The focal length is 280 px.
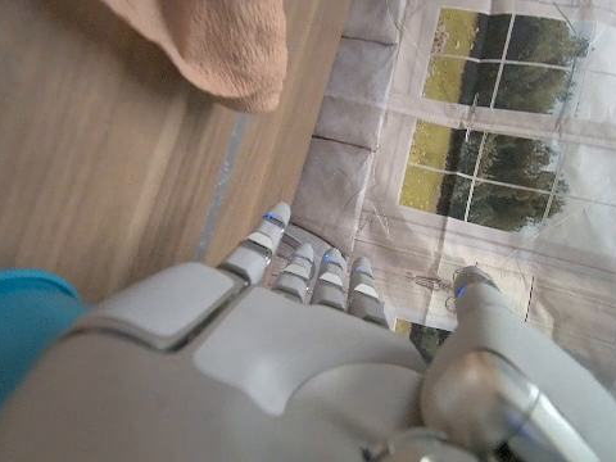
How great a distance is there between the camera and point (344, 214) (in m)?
0.528

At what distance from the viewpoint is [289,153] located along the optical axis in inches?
17.16

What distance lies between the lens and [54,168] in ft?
0.435

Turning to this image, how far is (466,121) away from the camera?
49.3 cm

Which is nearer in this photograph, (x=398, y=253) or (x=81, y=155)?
(x=81, y=155)

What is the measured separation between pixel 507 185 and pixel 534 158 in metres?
0.058

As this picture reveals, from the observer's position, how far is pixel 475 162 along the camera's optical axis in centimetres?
48.4

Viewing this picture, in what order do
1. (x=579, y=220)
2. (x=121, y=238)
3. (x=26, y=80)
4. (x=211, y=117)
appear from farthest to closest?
(x=579, y=220), (x=211, y=117), (x=121, y=238), (x=26, y=80)

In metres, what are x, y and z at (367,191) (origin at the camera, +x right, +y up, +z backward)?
(0.114, 0.067, -0.522)

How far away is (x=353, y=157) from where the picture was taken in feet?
1.740

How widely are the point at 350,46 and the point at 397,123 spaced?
0.164 meters

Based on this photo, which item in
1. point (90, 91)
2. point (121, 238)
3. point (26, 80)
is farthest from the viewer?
point (121, 238)

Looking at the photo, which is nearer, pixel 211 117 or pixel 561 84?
pixel 211 117

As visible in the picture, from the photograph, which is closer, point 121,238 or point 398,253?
point 121,238

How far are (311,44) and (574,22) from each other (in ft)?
1.491

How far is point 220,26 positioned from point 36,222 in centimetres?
11.4

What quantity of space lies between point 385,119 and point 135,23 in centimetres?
45.6

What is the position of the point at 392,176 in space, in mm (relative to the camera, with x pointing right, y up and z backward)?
(159, 93, -515)

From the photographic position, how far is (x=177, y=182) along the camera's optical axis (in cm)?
20.9

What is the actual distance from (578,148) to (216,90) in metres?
0.565

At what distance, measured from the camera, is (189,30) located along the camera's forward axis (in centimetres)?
15.4

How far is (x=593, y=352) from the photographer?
0.427m

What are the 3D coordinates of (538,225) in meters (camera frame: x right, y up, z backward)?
(0.407, 0.010, -0.450)
